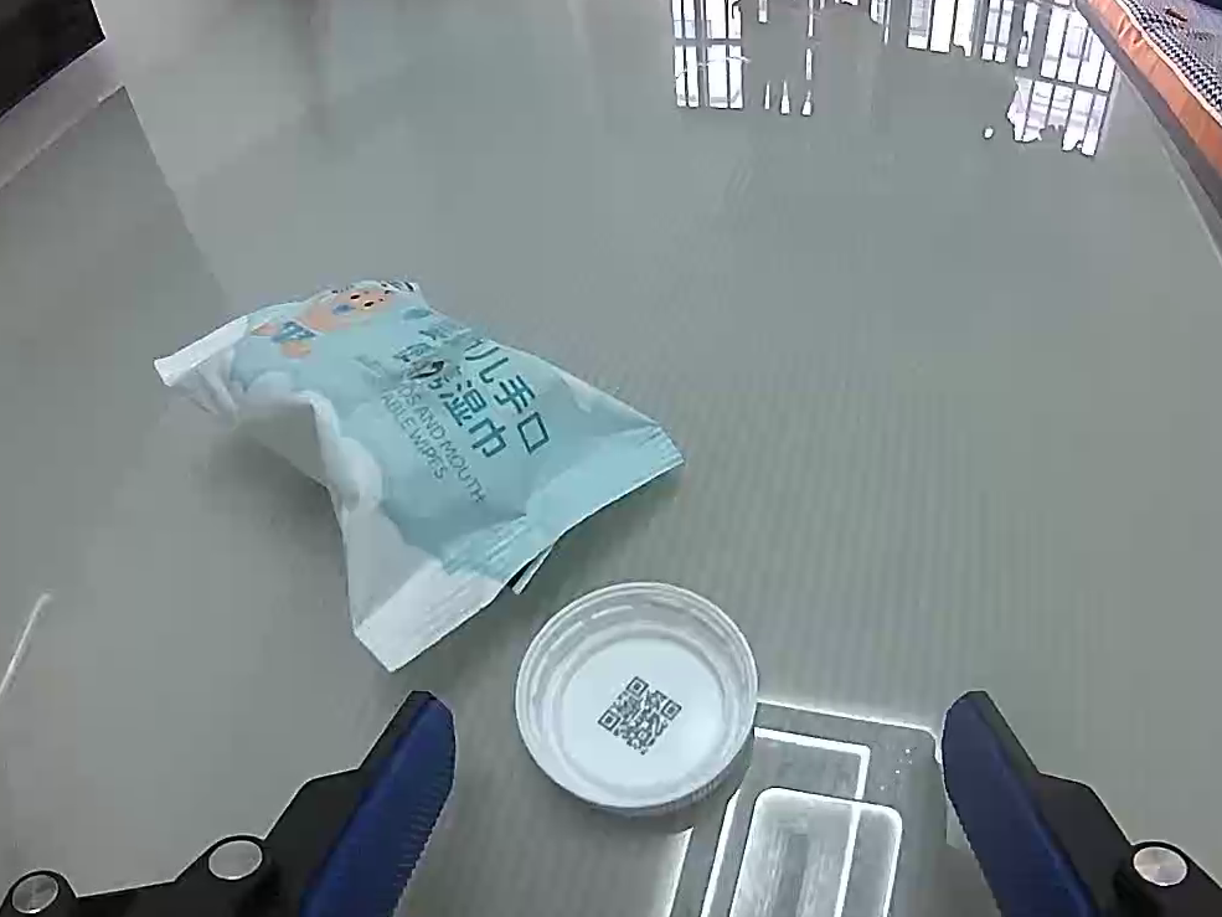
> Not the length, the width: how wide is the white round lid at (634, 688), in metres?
0.040 metres wide.
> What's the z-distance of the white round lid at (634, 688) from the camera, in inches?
Roughly 4.9 inches from the viewpoint.
